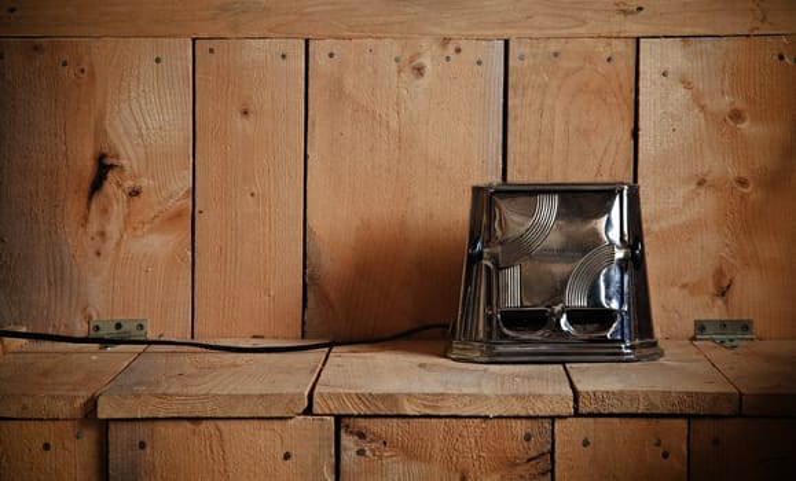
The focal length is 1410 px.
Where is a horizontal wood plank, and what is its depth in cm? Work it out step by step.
Position in the image: (436, 385)
Opposite edges: (321, 377), (571, 393)
Apparent span = √((571 − 321)² + (393 − 377)²) = 251 px
True span ≈ 22.0 cm
Distance from the camera = focal length × true span / apparent span = 1410 × 22.0 / 251 = 123.6 cm
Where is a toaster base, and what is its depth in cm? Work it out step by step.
Position in the image: (553, 352)
Opposite edges: (448, 352), (660, 352)
Apparent span = 660 − 448 = 212 px
True span ≈ 19.8 cm
Distance from the camera = focal length × true span / apparent span = 1410 × 19.8 / 212 = 131.7 cm
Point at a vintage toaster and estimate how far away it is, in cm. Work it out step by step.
Position in the image: (553, 275)
Opposite edges: (462, 297), (641, 256)
Apparent span = √((641 − 462)² + (297 − 256)²) = 184 px
True span ≈ 17.2 cm
Distance from the camera = focal length × true span / apparent span = 1410 × 17.2 / 184 = 131.8 cm
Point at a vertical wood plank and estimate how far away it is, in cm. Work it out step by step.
Position in the image: (249, 188)
Opposite edges: (249, 40), (249, 334)
Apparent span = 334 − 40 = 294 px
True span ≈ 30.2 cm
Distance from the camera = focal length × true span / apparent span = 1410 × 30.2 / 294 = 144.8 cm
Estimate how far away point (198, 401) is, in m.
1.213
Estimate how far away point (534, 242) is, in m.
1.317
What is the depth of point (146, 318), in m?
1.453
